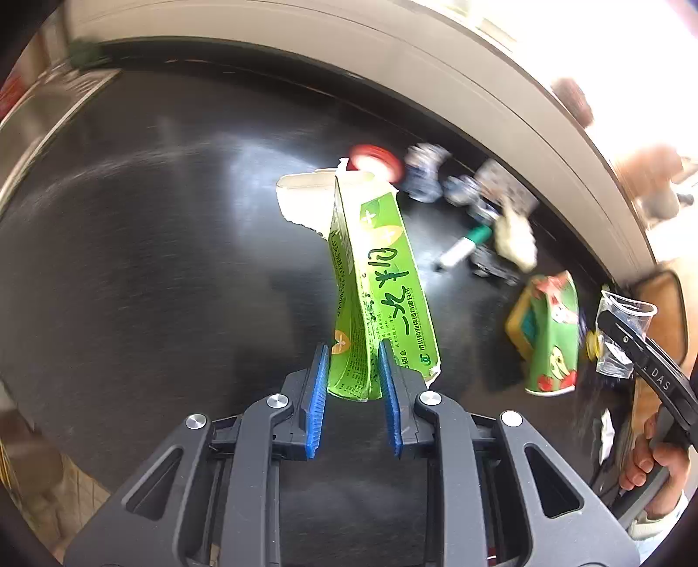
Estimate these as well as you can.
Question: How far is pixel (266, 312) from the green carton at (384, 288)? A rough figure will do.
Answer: 11 cm

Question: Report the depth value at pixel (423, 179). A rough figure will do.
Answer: 29 cm

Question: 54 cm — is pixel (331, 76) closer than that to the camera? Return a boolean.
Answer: true

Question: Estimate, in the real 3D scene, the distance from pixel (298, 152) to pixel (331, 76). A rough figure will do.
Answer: 13 cm

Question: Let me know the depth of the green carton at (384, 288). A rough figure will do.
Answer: 14 cm

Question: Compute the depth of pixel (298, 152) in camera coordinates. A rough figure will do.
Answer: 26 cm

